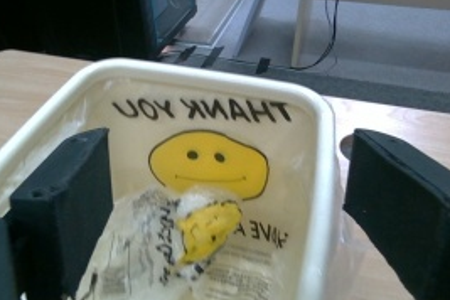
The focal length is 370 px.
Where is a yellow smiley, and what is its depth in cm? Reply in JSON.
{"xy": [206, 159], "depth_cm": 26.5}
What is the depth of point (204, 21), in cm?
208.3
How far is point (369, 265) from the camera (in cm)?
28.1
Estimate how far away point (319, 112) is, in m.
0.194
